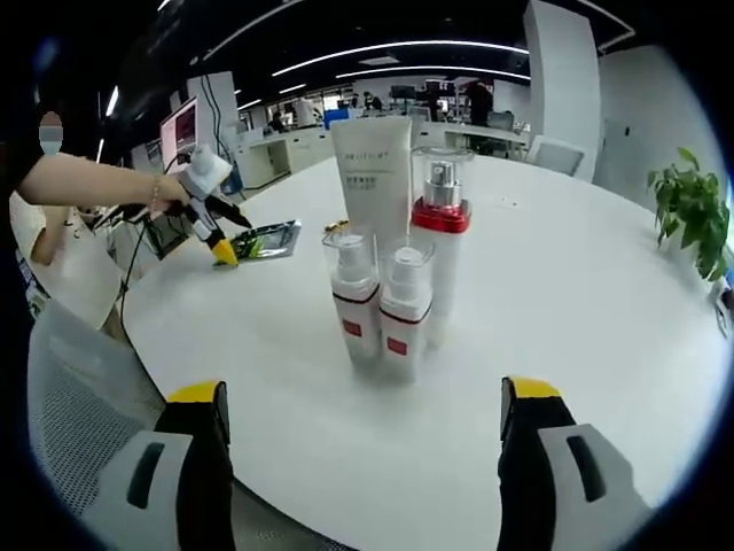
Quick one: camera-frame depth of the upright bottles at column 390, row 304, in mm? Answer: 141 mm
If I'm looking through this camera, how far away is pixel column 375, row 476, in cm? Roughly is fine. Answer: 13 cm
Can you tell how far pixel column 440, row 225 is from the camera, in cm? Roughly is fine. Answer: 14 cm
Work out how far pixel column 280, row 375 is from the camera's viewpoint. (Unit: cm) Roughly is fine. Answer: 21 cm
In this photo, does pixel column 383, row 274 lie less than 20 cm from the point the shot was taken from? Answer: yes
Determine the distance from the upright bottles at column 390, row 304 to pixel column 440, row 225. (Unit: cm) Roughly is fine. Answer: 6 cm
